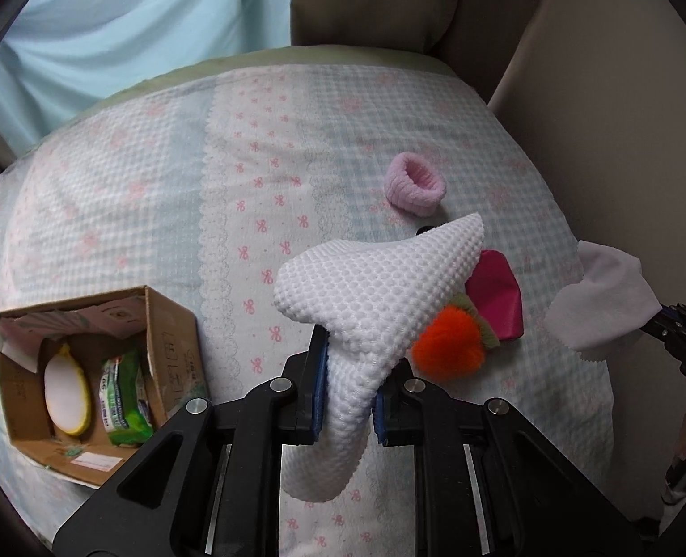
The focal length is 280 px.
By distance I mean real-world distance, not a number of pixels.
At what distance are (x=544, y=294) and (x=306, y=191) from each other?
0.344m

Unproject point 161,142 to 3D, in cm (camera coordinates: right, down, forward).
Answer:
(-29.3, -21.1, 32.9)

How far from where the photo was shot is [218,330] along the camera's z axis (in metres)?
0.264

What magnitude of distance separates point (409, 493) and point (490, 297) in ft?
0.738

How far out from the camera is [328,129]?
1.161 feet

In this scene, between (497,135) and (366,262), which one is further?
(497,135)

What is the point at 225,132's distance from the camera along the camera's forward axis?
340 millimetres

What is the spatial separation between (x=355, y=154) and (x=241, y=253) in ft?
0.647

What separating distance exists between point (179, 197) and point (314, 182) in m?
0.179

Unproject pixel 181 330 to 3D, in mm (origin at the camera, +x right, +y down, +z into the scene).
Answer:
(-147, 49, 218)

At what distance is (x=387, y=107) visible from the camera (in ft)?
1.255

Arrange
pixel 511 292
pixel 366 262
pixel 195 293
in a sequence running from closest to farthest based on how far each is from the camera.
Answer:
pixel 366 262, pixel 511 292, pixel 195 293

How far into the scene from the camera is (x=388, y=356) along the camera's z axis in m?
0.079

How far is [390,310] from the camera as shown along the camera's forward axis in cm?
8.4

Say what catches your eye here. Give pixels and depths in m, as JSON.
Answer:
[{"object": "orange pompom", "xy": [450, 348], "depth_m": 0.228}, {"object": "open cardboard box", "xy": [173, 330], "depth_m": 0.200}, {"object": "white waffle-textured cloth", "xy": [379, 298], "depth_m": 0.088}, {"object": "pink scrunchie", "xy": [415, 187], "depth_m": 0.281}, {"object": "magenta pouch", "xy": [500, 298], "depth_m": 0.245}]

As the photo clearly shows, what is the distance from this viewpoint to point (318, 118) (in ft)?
1.179

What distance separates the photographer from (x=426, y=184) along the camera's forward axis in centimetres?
30.0

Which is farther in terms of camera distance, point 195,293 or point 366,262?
point 195,293
